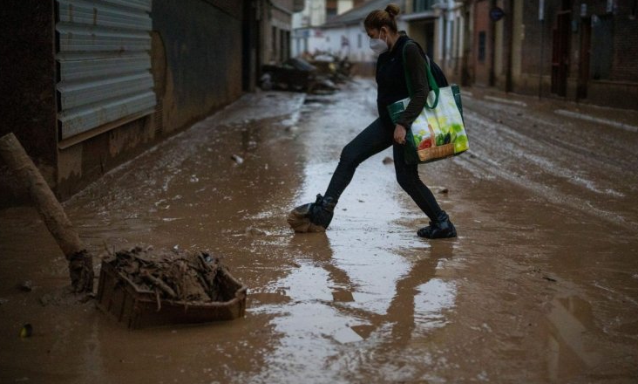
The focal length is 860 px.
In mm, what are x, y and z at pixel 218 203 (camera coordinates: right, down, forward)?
(-898, 105, 7645)

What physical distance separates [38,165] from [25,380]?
4.03 meters

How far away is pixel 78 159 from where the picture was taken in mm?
8064

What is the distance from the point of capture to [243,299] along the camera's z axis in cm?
419

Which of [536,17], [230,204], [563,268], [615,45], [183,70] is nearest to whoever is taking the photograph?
[563,268]

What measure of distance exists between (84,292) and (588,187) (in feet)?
18.8

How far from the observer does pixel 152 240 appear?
6082mm

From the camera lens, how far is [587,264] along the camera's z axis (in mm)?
5395

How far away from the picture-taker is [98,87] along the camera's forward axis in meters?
8.61

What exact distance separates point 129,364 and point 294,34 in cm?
6507

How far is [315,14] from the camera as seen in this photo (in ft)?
252

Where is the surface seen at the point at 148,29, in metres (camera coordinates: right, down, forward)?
(-2.25, -2.14, 11.30)

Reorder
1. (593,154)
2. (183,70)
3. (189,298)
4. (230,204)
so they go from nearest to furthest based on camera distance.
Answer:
1. (189,298)
2. (230,204)
3. (593,154)
4. (183,70)

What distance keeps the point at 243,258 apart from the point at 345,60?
41.9 metres

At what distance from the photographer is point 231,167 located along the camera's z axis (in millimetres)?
10138

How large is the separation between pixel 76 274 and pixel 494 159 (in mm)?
7375

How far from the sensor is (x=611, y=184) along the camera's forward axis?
8830 mm

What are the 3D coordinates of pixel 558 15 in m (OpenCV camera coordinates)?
(7.03, -5.18, 25.21)

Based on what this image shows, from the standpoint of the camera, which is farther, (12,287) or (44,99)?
(44,99)

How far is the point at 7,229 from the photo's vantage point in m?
6.34

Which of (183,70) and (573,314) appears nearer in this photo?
(573,314)

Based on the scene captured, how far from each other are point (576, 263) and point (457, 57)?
36820mm
